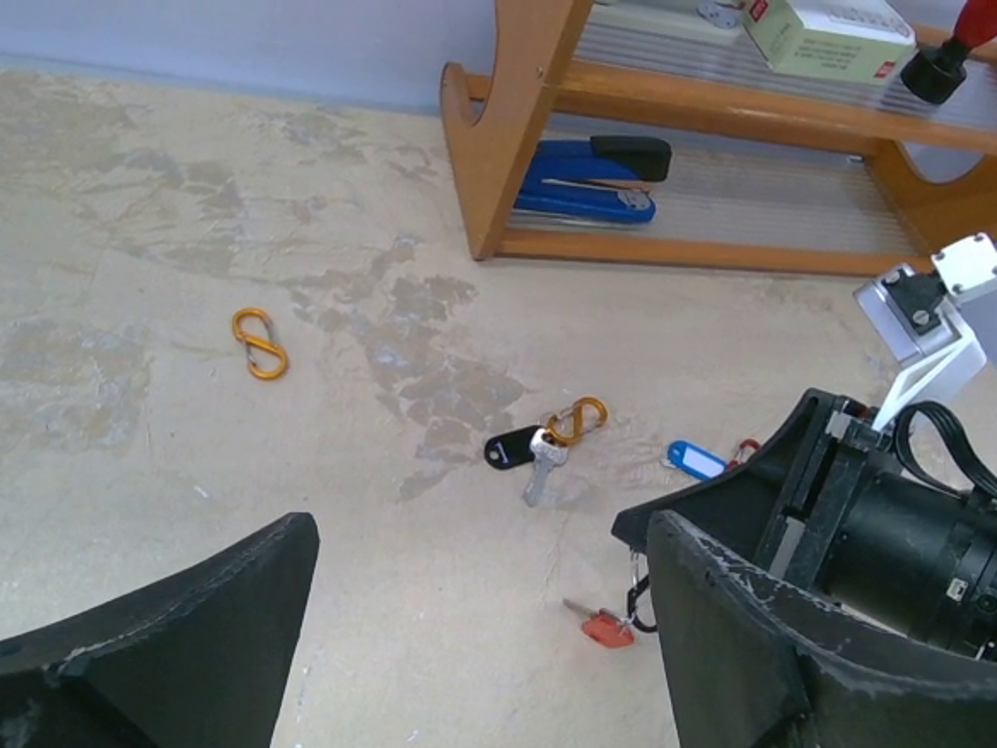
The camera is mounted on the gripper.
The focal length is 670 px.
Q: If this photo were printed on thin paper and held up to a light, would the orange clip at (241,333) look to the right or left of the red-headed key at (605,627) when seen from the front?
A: left
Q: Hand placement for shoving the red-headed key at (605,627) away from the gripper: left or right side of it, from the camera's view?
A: left
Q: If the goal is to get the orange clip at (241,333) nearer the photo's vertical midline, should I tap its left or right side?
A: left
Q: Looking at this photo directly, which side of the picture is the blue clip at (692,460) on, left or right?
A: right
